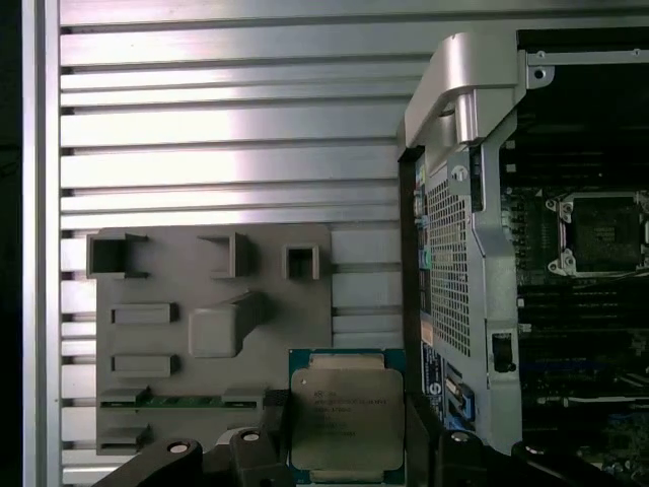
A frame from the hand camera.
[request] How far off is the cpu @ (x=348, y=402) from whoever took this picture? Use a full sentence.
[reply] Judging by eye, the cpu @ (x=348, y=402) is 151mm from the camera.
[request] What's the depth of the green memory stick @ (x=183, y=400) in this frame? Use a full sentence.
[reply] The distance from the camera to the green memory stick @ (x=183, y=400) comes out to 358mm.
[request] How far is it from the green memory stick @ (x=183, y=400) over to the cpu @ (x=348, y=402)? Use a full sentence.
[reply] The distance separating the green memory stick @ (x=183, y=400) and the cpu @ (x=348, y=402) is roughly 259mm.
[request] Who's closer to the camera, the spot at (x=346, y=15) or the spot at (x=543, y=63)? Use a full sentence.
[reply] Between the spot at (x=543, y=63) and the spot at (x=346, y=15), the nearer to the camera turns out to be the spot at (x=543, y=63).
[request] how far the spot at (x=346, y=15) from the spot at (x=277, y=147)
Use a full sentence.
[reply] The Euclidean distance from the spot at (x=346, y=15) to the spot at (x=277, y=147) measures 145mm.
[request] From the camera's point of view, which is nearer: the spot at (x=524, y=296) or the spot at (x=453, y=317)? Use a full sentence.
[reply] Checking the spot at (x=524, y=296) against the spot at (x=453, y=317), the one with less depth is the spot at (x=453, y=317).
